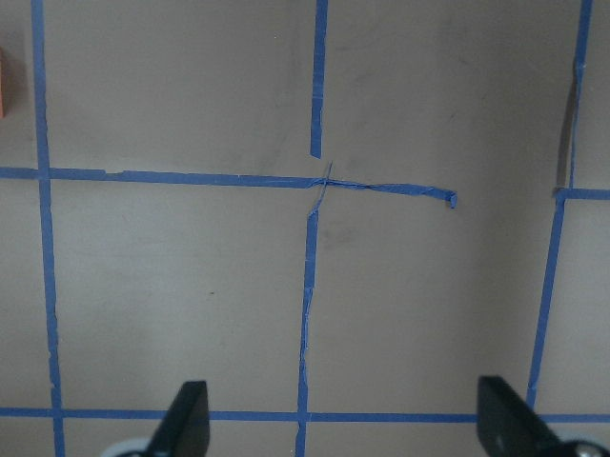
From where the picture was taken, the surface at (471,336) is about 44.9 centimeters away.
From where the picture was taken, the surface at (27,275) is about 41.7 centimeters away.
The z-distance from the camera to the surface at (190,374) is 44.3 centimeters.
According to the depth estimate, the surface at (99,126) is 39.6 centimeters from the camera.
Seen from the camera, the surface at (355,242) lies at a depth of 42.6 centimeters.
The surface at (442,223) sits 42.7 centimeters from the camera.
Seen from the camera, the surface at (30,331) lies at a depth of 42.7 centimeters.
